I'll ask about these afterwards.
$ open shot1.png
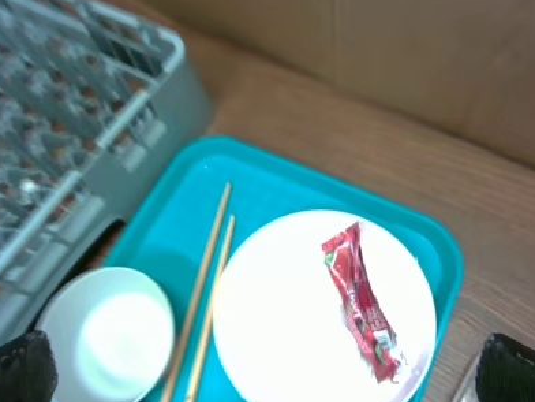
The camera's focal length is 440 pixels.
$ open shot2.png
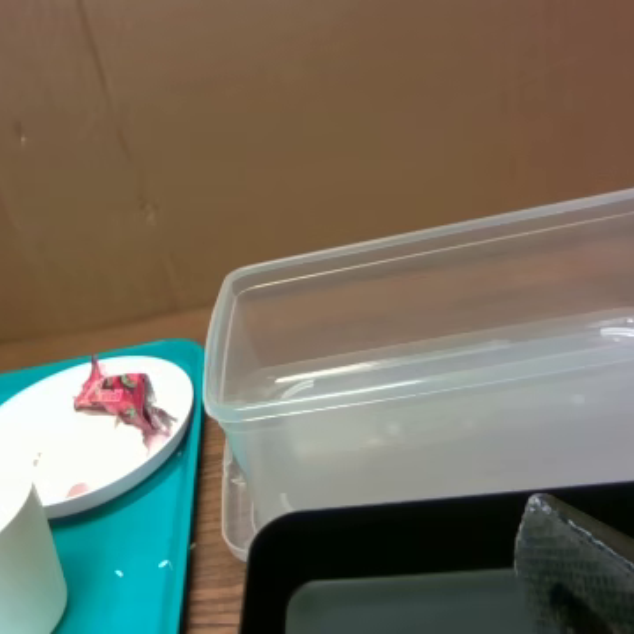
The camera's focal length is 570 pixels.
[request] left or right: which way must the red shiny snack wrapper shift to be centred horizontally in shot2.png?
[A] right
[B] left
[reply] A
